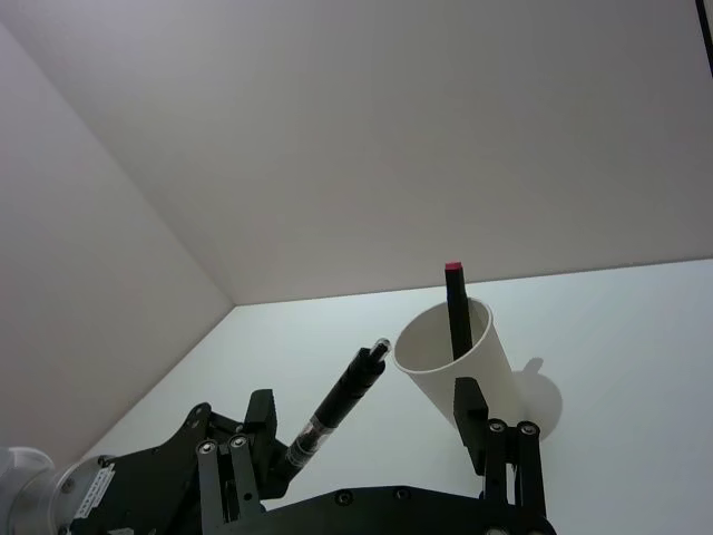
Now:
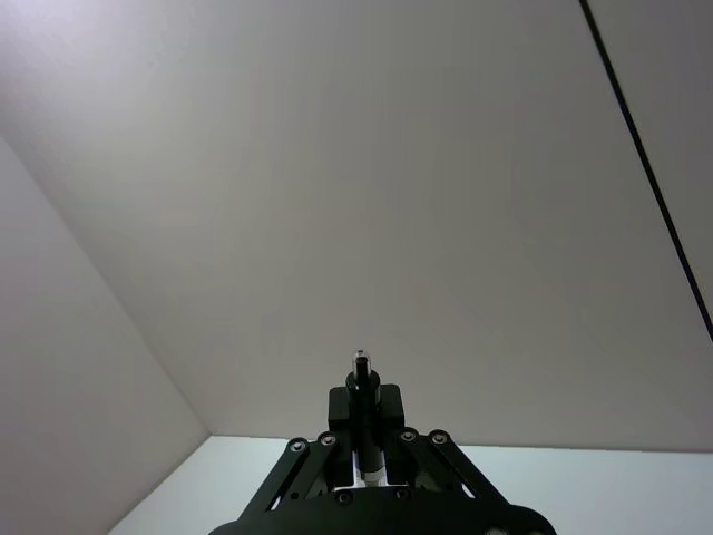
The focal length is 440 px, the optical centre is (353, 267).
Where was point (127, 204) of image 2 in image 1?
[134, 56]
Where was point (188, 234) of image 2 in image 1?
[200, 86]
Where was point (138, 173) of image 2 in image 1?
[143, 17]
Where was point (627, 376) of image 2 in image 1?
[636, 204]
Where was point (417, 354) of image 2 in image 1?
[431, 199]
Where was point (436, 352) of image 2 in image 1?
[450, 195]
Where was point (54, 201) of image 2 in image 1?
[55, 59]
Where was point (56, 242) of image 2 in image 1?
[64, 104]
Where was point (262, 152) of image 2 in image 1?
out of view
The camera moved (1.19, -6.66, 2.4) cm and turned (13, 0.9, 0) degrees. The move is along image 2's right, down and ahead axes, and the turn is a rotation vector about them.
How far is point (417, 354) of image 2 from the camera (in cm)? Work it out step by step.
In image 1: (431, 199)
Lens distortion: small
With the camera's turn undone = (431, 199) rotated by (-13, -0.9, 0) degrees = (423, 299)
Shift in y = 299 − 354 = -55 px
Pixels from centre = 299 − 267 = 32 px
Depth = (focal length × move down − pixels from centre × move ahead) / shift = (440 × (-6.66) − 32 × 2.4) / (-55) = (-2930.4 − 76.8) / (-55) = -3007.2 / (-55) = 54.7 cm
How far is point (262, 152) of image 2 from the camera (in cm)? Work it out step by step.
In image 1: out of view, so can't triangulate
Depth ≈ 50.0 cm
